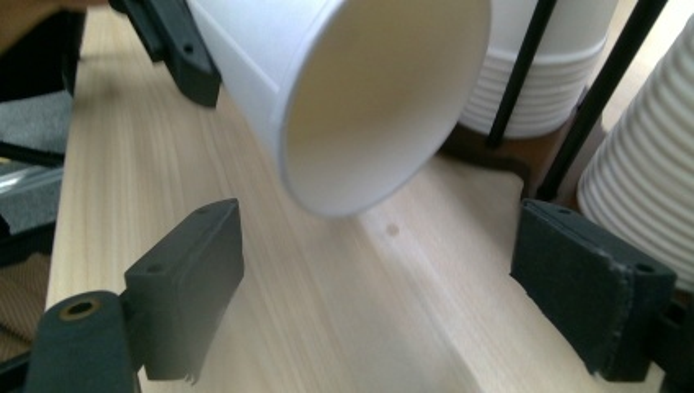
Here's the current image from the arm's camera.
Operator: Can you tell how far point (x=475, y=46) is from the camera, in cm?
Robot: 10.4cm, roughly.
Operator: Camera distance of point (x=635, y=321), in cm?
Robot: It's about 6.5cm away.
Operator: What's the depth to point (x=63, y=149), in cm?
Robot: About 106.7cm.
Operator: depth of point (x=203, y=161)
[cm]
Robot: Roughly 20.4cm.
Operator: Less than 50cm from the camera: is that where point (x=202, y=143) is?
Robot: Yes.
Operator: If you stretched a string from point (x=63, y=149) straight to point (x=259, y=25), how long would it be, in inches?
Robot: 51.2in
